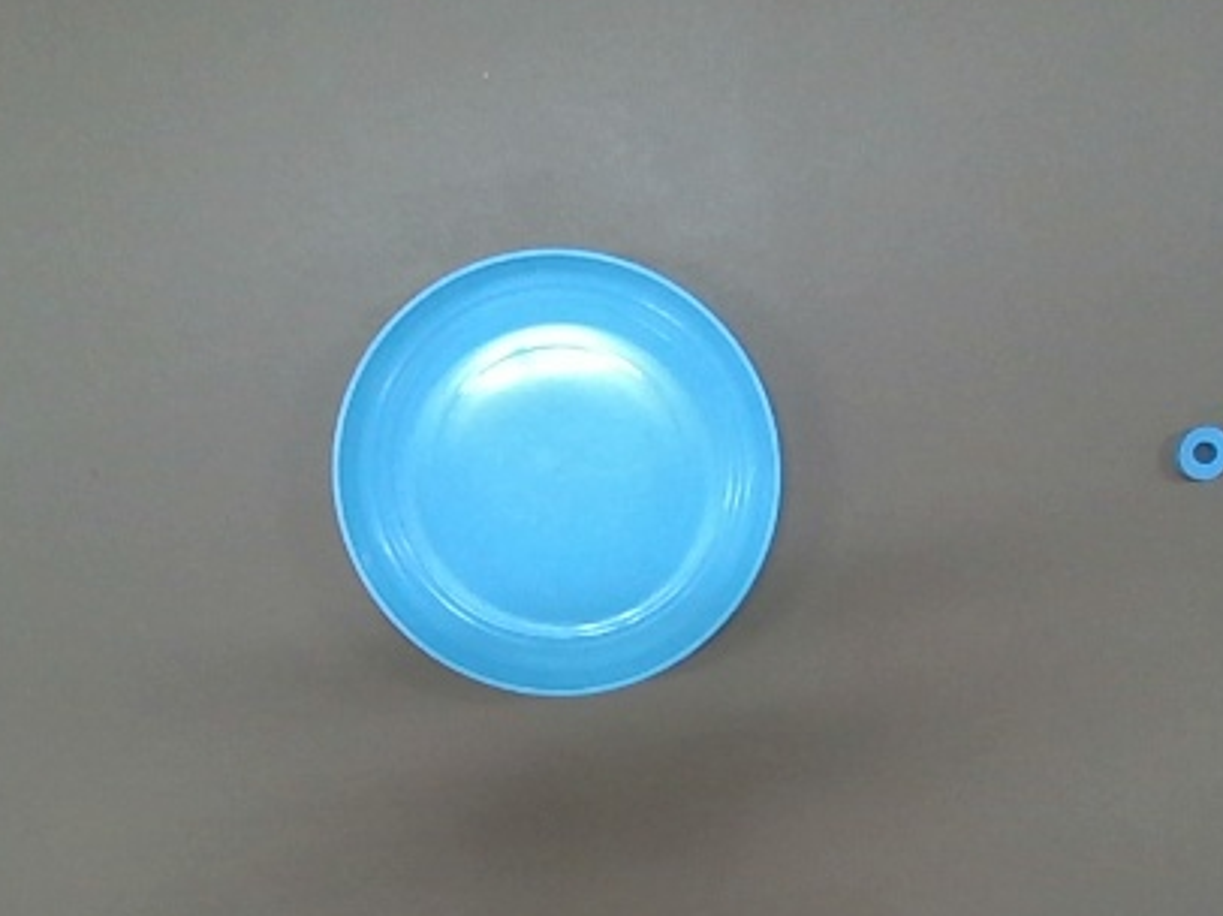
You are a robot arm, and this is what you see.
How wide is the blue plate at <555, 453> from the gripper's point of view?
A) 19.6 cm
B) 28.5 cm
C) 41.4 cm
A)

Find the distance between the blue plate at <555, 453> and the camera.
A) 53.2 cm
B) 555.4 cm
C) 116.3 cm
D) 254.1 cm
A)

